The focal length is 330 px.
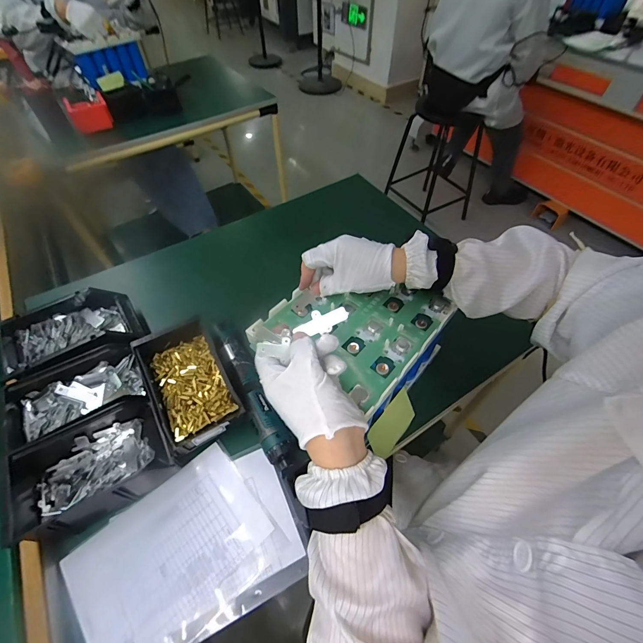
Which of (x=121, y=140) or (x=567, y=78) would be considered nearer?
(x=121, y=140)

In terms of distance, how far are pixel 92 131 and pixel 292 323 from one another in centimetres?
112.2

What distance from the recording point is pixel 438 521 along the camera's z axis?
0.337m

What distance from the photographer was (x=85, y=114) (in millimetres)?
1018

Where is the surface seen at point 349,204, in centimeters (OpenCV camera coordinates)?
(6.7, -28.4, 80.1)

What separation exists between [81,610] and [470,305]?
56.2 centimetres

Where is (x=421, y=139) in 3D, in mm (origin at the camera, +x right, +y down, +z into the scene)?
(660, -1204, 2188)

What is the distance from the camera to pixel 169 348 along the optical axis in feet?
1.714

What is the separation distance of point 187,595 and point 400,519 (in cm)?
27.2

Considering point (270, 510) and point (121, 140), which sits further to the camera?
point (121, 140)

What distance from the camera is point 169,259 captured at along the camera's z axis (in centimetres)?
79.2

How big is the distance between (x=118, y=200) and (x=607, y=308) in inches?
80.07

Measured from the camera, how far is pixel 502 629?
216 mm

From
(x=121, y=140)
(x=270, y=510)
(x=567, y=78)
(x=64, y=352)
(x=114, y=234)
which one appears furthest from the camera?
(x=114, y=234)

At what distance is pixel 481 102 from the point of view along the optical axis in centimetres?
129.5

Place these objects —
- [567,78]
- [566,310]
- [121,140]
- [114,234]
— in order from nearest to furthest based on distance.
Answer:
[566,310] → [121,140] → [567,78] → [114,234]

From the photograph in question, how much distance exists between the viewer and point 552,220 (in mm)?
1736

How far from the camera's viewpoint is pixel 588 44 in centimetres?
125.7

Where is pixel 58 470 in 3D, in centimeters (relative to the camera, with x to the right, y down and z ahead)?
(-35.1, 19.7, 43.8)

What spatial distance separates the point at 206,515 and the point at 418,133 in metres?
2.391

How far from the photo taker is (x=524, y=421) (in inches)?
12.49

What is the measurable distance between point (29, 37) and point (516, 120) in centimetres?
187.6
